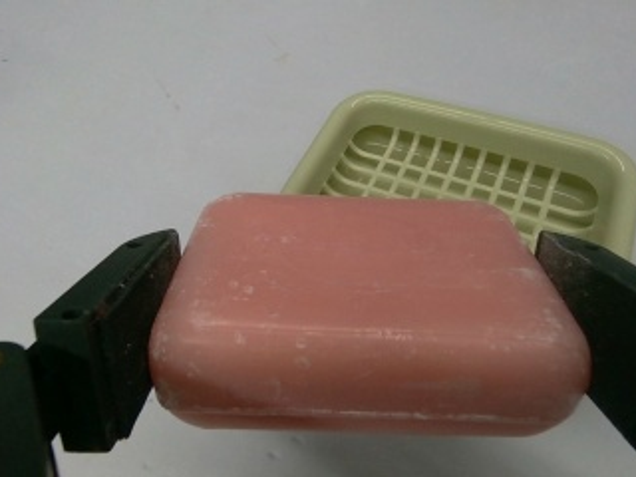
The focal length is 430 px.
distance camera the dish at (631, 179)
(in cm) Roughly 15.3 cm.
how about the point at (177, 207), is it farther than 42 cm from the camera Nope.
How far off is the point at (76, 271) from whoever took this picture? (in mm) Around 203 mm.
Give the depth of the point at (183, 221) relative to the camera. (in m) Depth: 0.211 m.
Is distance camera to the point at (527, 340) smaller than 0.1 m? Yep.
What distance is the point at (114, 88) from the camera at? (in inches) I'd estimate 10.8 in.
